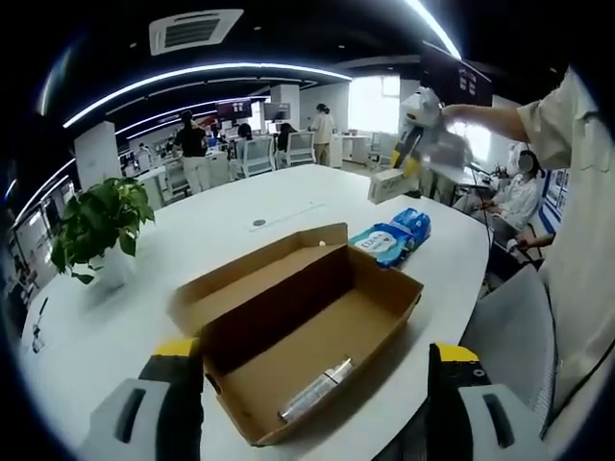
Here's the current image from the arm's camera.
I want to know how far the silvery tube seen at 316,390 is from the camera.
8.0 inches.
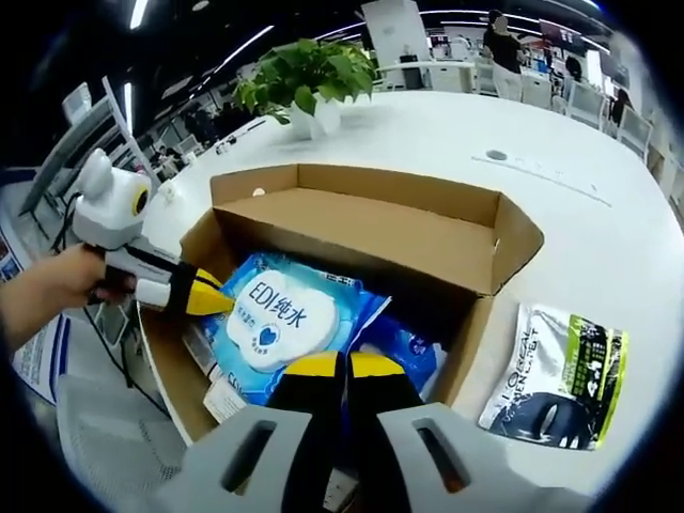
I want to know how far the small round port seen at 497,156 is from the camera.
11.9 inches.
